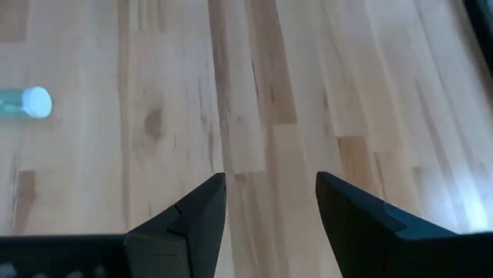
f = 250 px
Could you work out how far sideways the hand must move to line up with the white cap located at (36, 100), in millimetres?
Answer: left by 195 mm
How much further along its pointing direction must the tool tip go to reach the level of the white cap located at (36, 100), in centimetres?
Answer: approximately 11.3 cm
